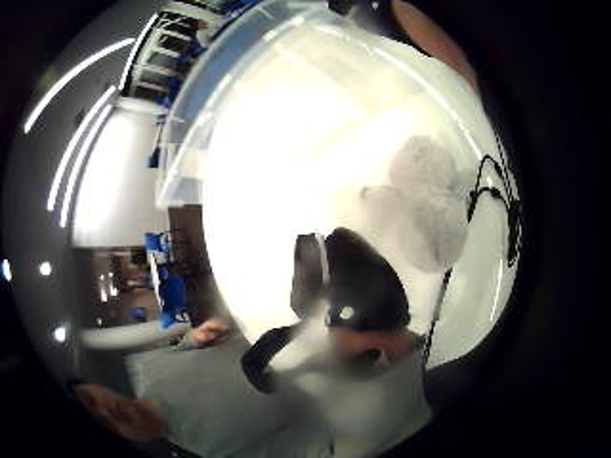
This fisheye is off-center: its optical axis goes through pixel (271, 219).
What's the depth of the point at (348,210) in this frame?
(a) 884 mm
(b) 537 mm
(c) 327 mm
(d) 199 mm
d

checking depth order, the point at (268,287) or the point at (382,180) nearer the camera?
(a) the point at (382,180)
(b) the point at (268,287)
a

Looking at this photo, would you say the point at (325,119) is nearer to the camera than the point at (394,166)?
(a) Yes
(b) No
b

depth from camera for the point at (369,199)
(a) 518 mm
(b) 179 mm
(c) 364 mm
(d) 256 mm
b

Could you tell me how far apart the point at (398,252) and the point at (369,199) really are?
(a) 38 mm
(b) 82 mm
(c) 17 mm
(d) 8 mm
b

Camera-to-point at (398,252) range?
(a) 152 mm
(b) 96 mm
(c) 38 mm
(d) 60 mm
a

